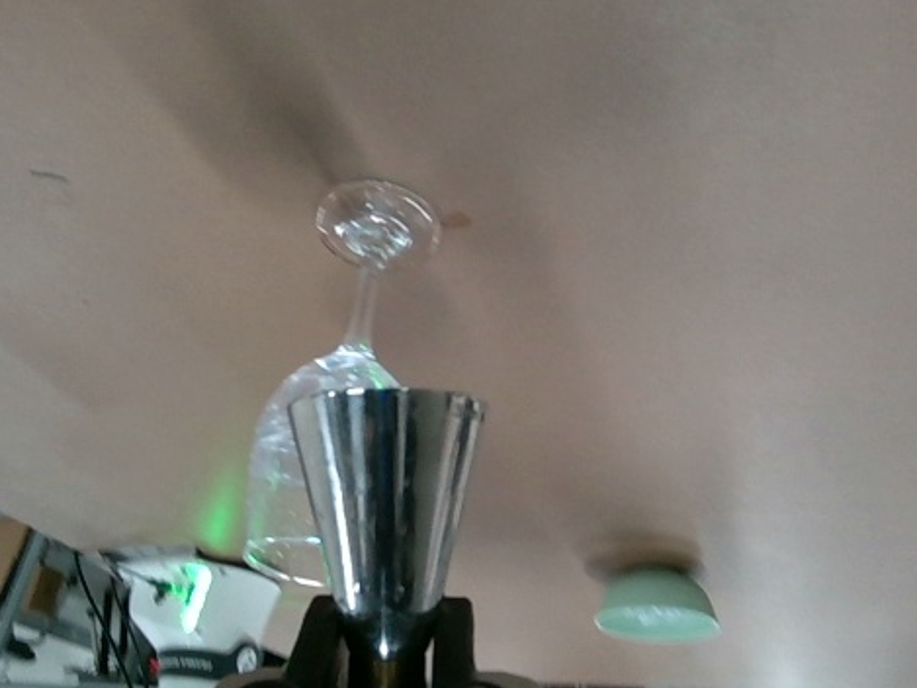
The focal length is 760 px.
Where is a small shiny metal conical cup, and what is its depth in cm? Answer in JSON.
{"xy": [384, 452], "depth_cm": 13.7}
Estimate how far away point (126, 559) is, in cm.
101.1
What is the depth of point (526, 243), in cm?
42.2
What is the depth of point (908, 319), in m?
0.443
